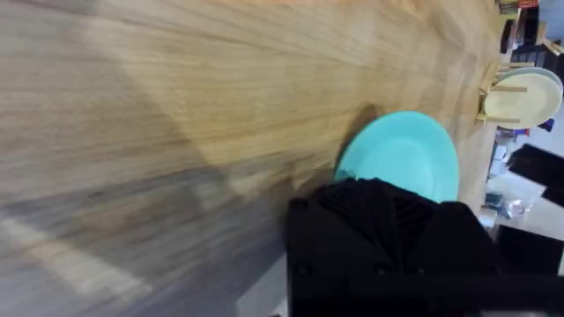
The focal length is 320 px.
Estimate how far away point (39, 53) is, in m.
0.074
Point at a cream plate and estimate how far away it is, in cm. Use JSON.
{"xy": [520, 95], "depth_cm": 59.1}
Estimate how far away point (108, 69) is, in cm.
8.6
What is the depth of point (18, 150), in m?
0.074
